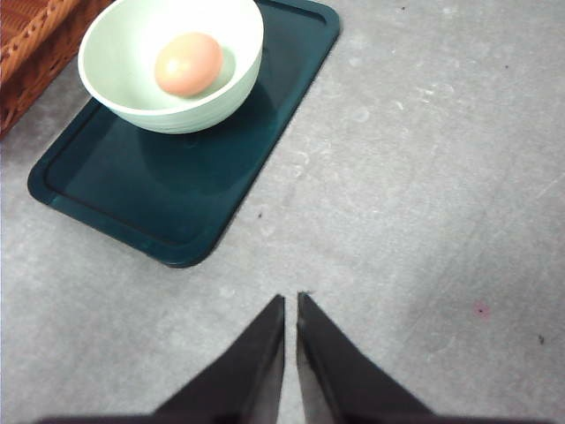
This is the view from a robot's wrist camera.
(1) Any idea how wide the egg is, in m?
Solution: 0.056
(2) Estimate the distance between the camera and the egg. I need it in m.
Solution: 0.299
